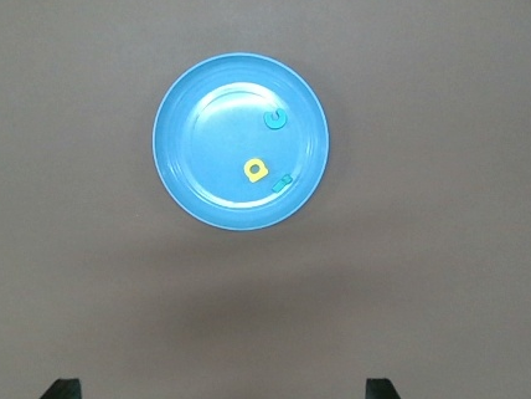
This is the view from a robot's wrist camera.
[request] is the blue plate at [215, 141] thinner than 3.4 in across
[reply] nope
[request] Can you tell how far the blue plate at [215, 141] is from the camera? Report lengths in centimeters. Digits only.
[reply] 55.7
